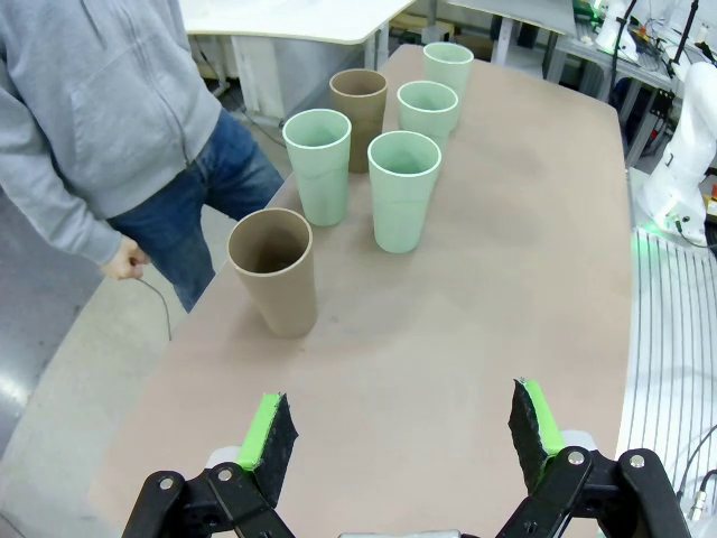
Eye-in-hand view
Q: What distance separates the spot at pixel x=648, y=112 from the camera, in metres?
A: 1.585m
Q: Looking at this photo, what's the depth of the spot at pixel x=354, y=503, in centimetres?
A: 40.0cm
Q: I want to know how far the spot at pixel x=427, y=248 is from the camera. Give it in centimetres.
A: 59.5cm
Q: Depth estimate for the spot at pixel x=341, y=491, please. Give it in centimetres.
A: 40.8cm
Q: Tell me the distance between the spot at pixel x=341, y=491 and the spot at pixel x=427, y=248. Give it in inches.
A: 14.1in
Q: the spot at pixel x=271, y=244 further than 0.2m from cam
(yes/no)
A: yes
